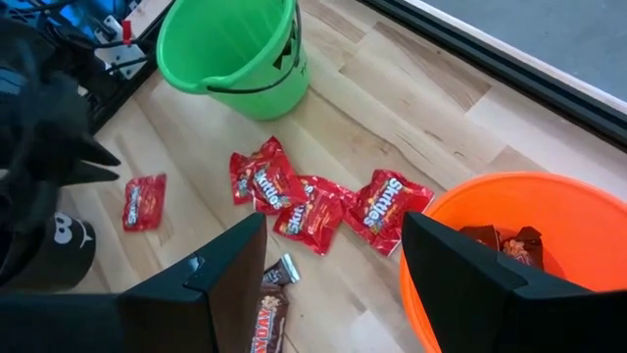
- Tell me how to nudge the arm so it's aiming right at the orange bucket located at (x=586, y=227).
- 6.8 inches to the right and 2.1 inches down, then it's aligned.
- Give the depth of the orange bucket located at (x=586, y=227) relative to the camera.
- The depth is 8.3 inches.
